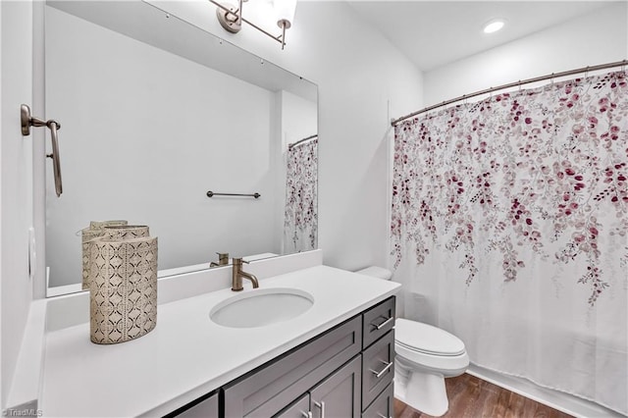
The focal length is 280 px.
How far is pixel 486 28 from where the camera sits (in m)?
2.07

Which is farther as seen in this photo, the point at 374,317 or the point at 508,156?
the point at 508,156

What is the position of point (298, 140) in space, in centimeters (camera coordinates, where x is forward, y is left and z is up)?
(153, 8, 37)

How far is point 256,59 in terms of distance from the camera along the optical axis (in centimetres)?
133

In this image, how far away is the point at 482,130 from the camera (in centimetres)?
178

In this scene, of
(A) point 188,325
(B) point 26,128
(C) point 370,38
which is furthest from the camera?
(C) point 370,38

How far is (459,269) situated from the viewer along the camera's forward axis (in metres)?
1.89

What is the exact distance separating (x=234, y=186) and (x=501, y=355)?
1.92 m

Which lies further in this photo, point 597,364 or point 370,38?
point 370,38

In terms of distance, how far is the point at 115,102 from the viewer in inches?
37.5

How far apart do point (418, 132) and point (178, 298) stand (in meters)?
1.88

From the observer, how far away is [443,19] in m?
1.96

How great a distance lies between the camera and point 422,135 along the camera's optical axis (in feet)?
6.73

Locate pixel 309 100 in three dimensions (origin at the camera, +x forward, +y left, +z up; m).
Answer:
(1.58, 0.02, 0.61)

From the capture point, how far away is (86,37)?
35.5 inches

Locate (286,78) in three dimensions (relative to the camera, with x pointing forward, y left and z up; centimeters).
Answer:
(146, 15, 68)

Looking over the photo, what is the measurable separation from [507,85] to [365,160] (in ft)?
3.09

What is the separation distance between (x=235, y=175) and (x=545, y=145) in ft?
5.55

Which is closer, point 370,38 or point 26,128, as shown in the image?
point 26,128

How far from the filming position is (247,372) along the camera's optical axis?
2.24 ft

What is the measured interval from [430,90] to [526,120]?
4.12ft

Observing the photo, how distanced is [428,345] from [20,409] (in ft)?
5.37

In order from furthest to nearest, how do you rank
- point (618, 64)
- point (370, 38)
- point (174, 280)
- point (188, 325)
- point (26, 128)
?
point (370, 38), point (618, 64), point (174, 280), point (188, 325), point (26, 128)
